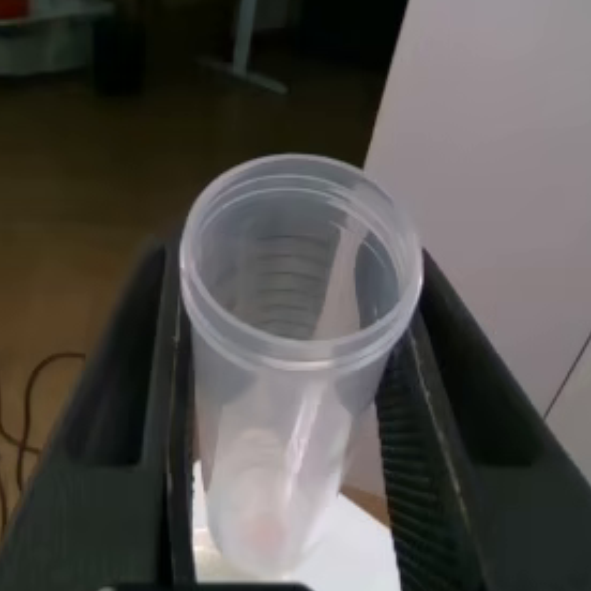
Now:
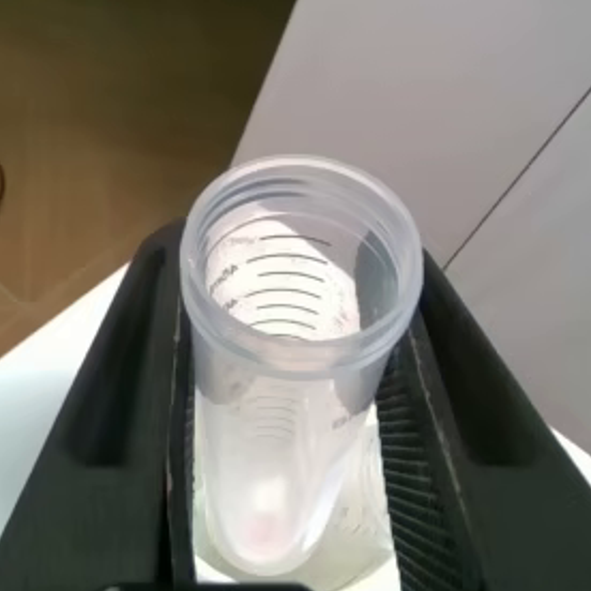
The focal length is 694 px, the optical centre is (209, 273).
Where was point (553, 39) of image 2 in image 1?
[562, 250]
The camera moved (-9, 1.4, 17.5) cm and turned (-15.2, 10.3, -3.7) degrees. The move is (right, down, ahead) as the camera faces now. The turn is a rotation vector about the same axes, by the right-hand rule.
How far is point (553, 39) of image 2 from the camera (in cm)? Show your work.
Match in image 1: (562, 250)
Lens distortion: small
Without the rotation = (562, 250) rotated by (15.2, -10.3, 3.7) degrees = (433, 87)
Parallax in x = 433 - 553 = -120 px
Pixels from centre = 433 - 209 = 224 px
Depth = (focal length * move right - pixels from centre * move ahead) / parallax = (694 * (-9) - 224 * 17.5) / (-120) = (-6246 - 3920) / (-120) = -10166 / (-120) = 84.7 cm
